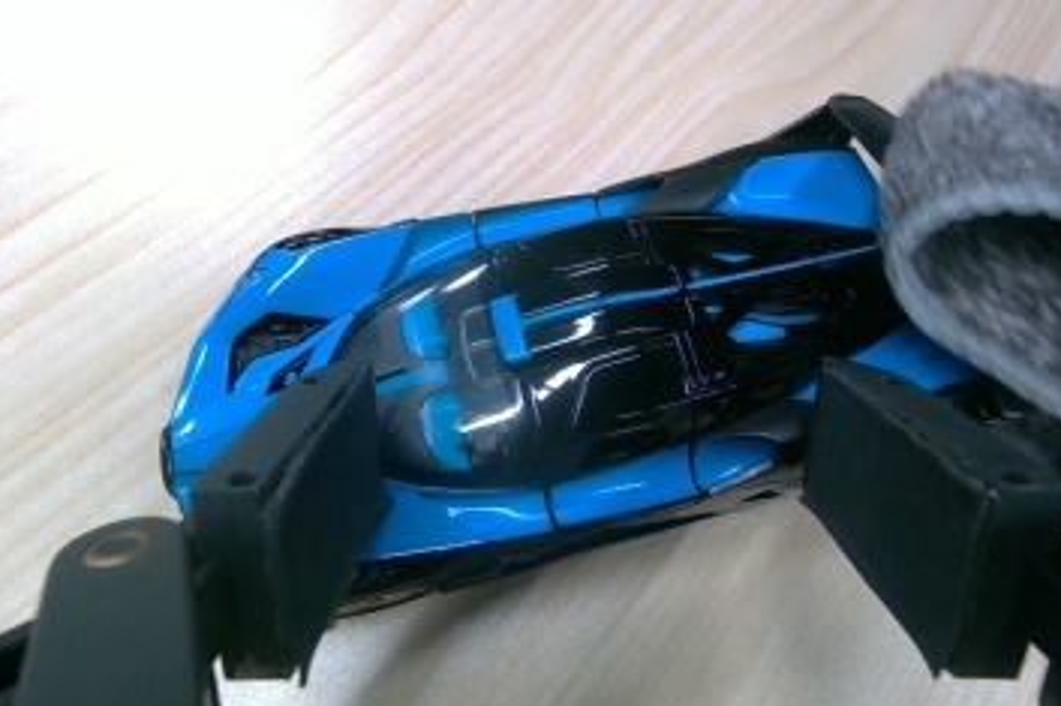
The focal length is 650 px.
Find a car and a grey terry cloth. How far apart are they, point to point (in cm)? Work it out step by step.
Car: pixel (596, 331), depth ≈ 10.9 cm
Grey terry cloth: pixel (1026, 178), depth ≈ 9.0 cm
Offset across the image ≈ 6.2 cm
Depth offset = 10.9 - 9.0 = 1.9 cm
Distance = sqrt(offset across the image^2 + depth offset^2) = sqrt(6.2^2 + 1.9^2) = 6.5 cm
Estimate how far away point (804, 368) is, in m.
0.111
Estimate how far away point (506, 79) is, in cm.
17.6
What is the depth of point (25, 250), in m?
0.147
